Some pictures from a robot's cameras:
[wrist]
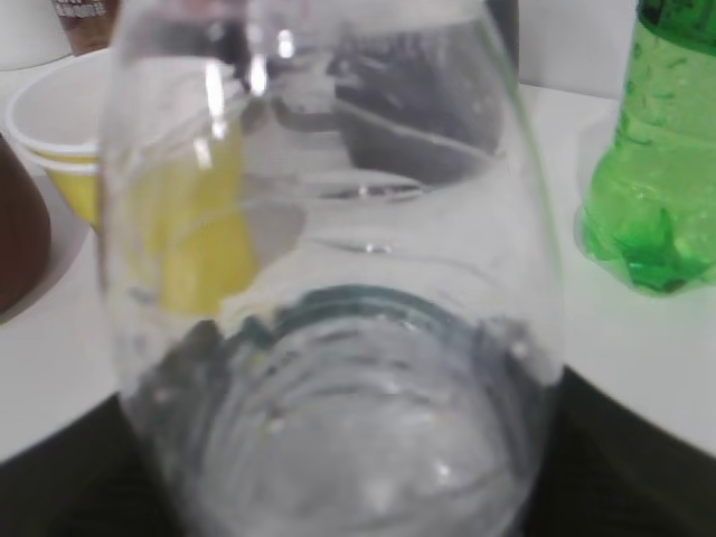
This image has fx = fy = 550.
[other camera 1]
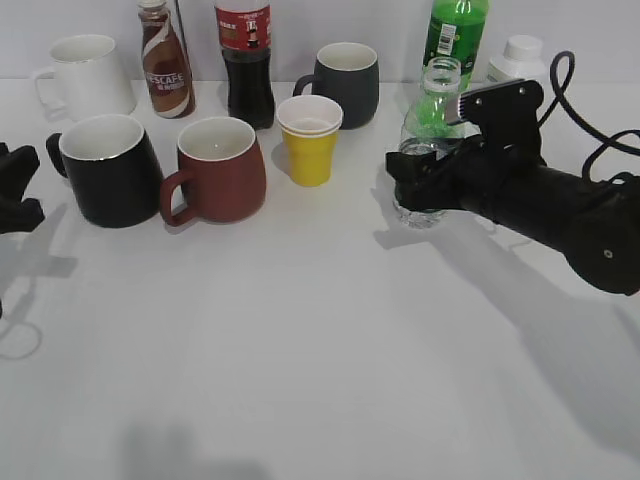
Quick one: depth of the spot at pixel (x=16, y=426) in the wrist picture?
The camera is 20 centimetres from the spot at pixel (x=16, y=426) in the wrist picture.

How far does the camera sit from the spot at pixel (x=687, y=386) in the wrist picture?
Looks like 19 centimetres.

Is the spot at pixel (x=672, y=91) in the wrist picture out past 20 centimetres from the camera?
No

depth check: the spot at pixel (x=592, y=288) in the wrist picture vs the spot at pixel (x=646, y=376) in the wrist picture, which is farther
Probably the spot at pixel (x=592, y=288) in the wrist picture.

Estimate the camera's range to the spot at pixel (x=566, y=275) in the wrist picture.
That's 23 centimetres.

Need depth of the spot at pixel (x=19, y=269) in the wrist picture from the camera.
Depth: 23 centimetres.

